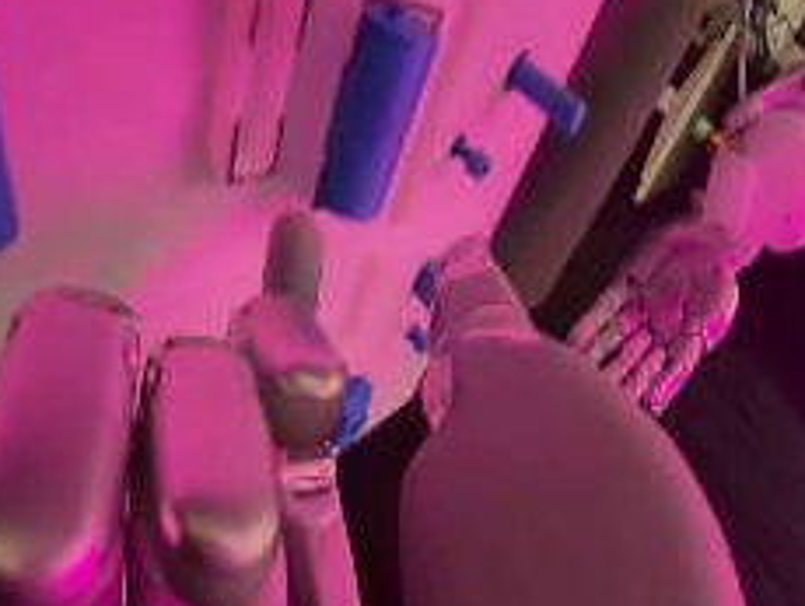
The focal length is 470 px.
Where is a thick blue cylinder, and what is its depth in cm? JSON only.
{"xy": [390, 57], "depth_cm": 13.2}
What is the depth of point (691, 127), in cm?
139.1
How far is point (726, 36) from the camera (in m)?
1.139
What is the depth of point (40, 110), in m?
0.095
